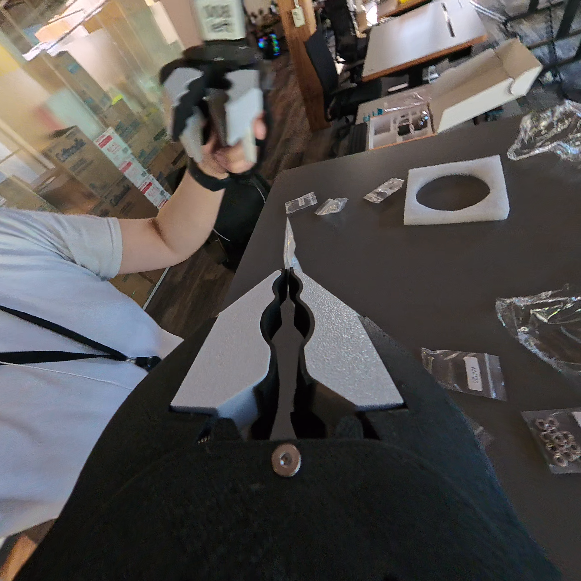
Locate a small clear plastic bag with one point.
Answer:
(288, 248)

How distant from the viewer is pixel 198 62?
0.219 meters

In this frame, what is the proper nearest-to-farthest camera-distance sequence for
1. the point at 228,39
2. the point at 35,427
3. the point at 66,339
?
1. the point at 228,39
2. the point at 35,427
3. the point at 66,339

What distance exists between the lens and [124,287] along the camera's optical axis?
2.210m

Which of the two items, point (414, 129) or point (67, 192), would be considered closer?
point (414, 129)

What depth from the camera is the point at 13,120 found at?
1.686 metres

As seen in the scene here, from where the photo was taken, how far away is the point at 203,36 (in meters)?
0.237

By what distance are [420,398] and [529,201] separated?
0.379m

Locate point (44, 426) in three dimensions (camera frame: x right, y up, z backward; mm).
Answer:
(-269, -148, -266)

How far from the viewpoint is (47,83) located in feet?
6.047

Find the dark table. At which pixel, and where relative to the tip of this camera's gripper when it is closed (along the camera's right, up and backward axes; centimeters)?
(392,270), offset (13.5, 1.3, -16.5)

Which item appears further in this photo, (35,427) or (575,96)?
(575,96)

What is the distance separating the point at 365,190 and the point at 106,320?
46.2 cm

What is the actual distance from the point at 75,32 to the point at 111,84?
0.352m

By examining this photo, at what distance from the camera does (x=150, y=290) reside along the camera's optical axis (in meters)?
2.436

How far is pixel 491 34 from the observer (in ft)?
10.222

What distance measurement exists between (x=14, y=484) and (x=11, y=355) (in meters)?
0.128

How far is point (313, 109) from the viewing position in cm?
311.9

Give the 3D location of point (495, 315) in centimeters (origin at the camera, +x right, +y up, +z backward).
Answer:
(20.6, -2.5, -24.5)
